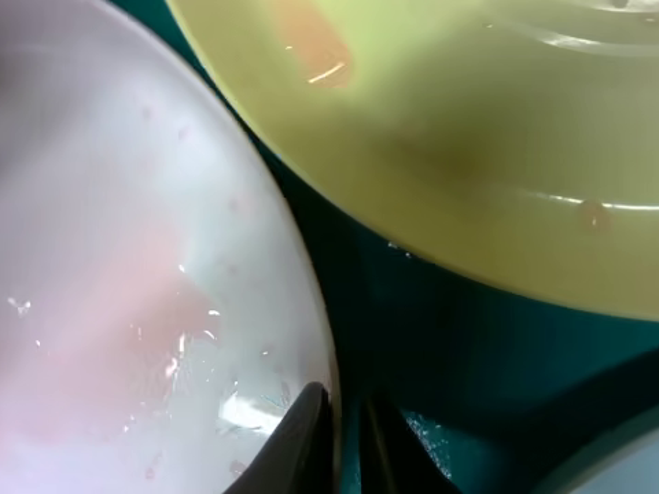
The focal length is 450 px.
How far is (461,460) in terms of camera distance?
0.103m

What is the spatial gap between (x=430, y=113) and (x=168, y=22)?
69 mm

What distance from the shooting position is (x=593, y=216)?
0.082m

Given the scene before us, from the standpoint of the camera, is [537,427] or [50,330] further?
[50,330]

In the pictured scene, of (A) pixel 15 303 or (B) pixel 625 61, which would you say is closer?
(B) pixel 625 61

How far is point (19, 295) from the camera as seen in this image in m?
0.131

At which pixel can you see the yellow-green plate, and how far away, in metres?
(527, 137), 0.085 metres

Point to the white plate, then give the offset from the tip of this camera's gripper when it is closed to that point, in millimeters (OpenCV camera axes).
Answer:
[87, 275], offset (-69, -27, 28)

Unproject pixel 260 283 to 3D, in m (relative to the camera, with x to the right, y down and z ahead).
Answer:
(-0.016, 0.009, 0.106)

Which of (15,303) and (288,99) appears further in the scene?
(15,303)

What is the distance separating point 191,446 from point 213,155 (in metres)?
0.076

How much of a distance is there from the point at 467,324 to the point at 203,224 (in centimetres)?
6.7

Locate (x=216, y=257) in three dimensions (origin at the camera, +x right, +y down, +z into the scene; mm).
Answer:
(-28, 3, 110)

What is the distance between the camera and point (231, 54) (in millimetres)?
88

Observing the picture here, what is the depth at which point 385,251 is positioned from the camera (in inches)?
3.99

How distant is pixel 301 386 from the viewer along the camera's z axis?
107mm

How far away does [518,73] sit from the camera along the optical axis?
8.4 centimetres

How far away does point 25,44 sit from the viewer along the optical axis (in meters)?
0.118
